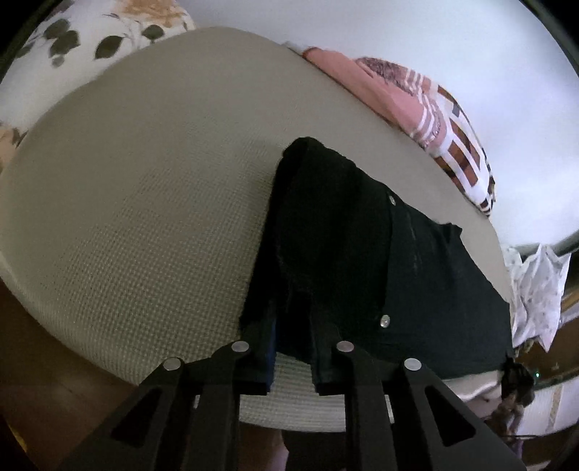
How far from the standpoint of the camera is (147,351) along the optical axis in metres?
0.10

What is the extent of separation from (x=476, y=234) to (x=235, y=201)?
0.59 m

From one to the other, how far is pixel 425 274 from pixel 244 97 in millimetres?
285

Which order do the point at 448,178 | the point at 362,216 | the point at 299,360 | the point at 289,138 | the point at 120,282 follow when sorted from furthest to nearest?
the point at 448,178 → the point at 289,138 → the point at 362,216 → the point at 299,360 → the point at 120,282

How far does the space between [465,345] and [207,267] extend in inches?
12.93

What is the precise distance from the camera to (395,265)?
169 mm

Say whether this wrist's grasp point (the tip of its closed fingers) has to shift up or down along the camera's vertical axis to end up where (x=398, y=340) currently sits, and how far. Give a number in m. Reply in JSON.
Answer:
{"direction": "down", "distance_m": 0.043}

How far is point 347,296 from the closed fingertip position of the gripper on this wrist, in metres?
0.04

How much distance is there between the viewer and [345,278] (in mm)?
138

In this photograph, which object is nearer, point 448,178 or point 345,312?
point 345,312

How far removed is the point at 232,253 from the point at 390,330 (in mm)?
131

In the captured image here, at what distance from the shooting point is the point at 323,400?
0.14 metres

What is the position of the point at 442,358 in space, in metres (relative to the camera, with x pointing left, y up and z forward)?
(-0.176, -0.132, 0.186)

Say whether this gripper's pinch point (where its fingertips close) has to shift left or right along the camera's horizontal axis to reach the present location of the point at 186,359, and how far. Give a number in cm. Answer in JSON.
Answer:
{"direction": "left", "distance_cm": 6.3}

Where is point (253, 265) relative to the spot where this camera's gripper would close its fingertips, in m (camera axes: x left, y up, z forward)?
(0.025, 0.020, 0.024)

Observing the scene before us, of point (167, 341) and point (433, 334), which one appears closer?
point (167, 341)

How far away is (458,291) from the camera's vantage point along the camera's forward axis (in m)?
0.24

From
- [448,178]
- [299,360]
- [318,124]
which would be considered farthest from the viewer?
[448,178]

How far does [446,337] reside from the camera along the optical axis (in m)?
0.19

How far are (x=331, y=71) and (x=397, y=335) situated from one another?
0.48 m

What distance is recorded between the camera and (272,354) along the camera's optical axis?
0.260ft

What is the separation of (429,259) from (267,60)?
0.41m

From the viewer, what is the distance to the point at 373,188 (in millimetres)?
185

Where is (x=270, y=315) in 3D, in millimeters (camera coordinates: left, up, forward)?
(9, -34, 101)

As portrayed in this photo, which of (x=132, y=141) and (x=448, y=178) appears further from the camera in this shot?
(x=448, y=178)

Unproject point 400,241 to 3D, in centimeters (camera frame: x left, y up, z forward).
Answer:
(-9.9, 0.3, 18.2)

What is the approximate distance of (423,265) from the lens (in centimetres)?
19.8
